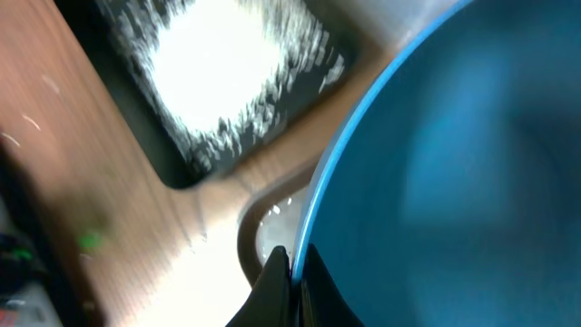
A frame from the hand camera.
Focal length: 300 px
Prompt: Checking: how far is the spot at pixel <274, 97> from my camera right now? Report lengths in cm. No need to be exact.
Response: approx. 26 cm

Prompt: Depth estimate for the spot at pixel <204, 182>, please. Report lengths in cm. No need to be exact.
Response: approx. 26 cm

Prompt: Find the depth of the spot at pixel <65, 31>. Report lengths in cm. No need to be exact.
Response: approx. 32 cm

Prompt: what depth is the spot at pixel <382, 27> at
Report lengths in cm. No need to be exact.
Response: approx. 25 cm

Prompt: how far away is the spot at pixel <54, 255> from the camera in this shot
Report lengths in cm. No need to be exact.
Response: approx. 28 cm

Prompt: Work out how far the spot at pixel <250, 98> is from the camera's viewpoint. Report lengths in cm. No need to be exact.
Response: approx. 27 cm

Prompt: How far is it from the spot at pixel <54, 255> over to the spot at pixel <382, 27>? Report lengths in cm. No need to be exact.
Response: approx. 37 cm

